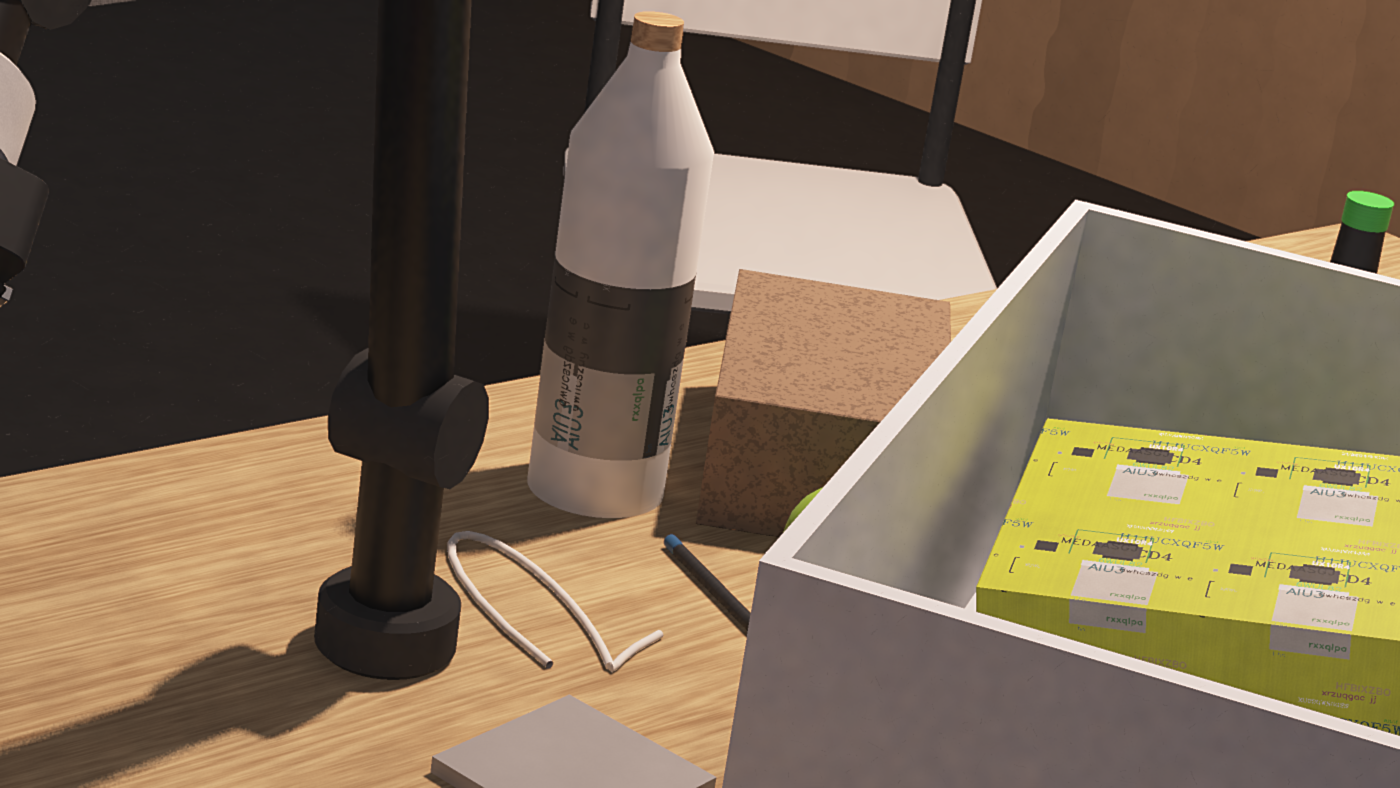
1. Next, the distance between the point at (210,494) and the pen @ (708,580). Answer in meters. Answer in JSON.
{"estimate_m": 0.3}
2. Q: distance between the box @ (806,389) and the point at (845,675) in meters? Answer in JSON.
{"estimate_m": 0.5}
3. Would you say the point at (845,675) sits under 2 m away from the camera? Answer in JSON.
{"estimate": true}
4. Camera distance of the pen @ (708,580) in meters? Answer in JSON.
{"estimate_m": 1.6}
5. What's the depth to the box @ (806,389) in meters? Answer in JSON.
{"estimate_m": 1.7}
